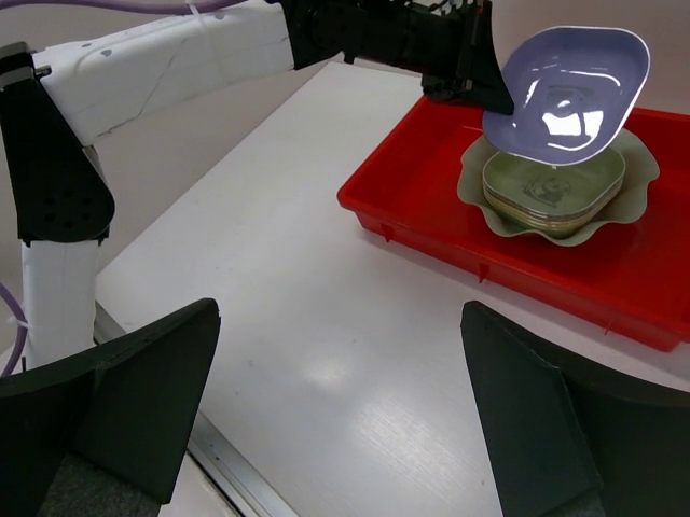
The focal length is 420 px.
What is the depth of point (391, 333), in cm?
52.4
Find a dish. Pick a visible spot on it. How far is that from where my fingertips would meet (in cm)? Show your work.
Where the fingertips would meet: pixel (337, 309), depth ≈ 14.9 cm
Dish: pixel (576, 80), depth ≈ 44.4 cm
Ahead = object depth - fingertip depth = 44.4 - 14.9 = 29.5 cm
Right of the fingertips ≈ 24.1 cm
Down from the fingertips ≈ -20.5 cm
Distance = sqrt(ahead^2 + right^2 + down^2) = sqrt(29.5^2 + 24.1^2 + (-20.5)^2) = 43.3 cm
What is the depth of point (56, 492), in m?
0.07
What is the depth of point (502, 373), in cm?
10.7
